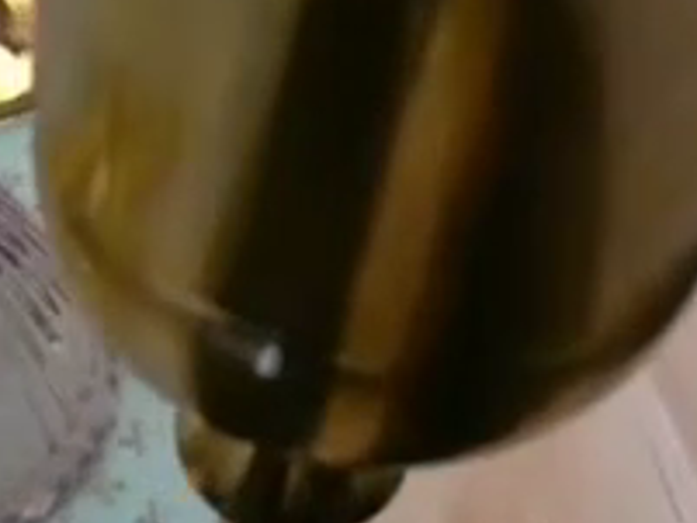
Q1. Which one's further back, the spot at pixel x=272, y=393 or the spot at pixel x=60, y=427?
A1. The spot at pixel x=60, y=427.

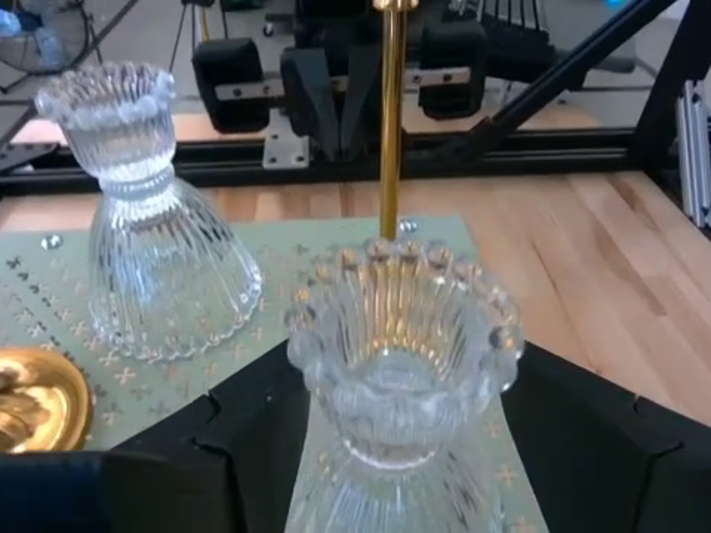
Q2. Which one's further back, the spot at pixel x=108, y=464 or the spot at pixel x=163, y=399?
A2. The spot at pixel x=163, y=399.

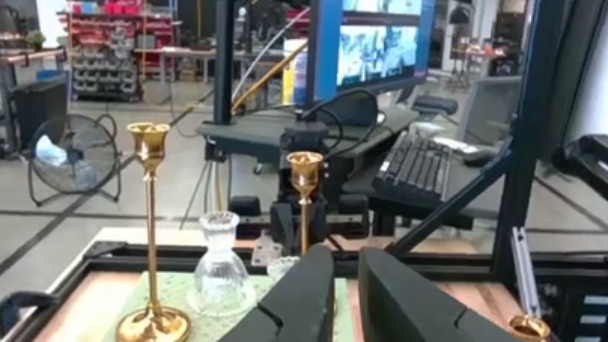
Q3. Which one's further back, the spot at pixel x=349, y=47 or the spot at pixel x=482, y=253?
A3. The spot at pixel x=349, y=47.

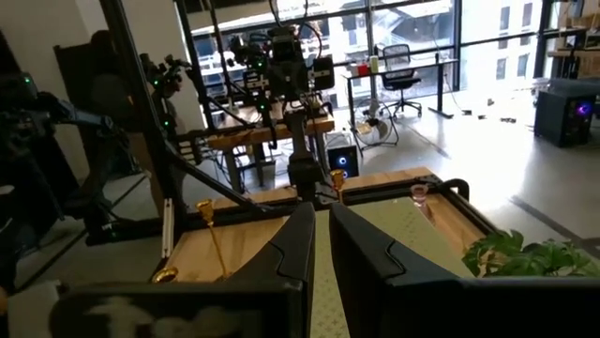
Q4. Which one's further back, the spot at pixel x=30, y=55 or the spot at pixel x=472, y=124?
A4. The spot at pixel x=472, y=124.

